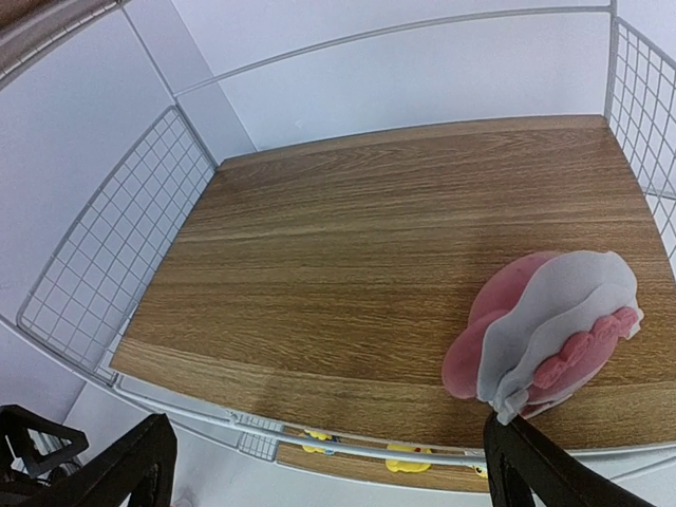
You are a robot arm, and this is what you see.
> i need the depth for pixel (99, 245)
7.4 inches
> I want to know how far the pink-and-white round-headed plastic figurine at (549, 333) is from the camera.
2.5 inches
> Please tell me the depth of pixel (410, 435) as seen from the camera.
4.5 inches
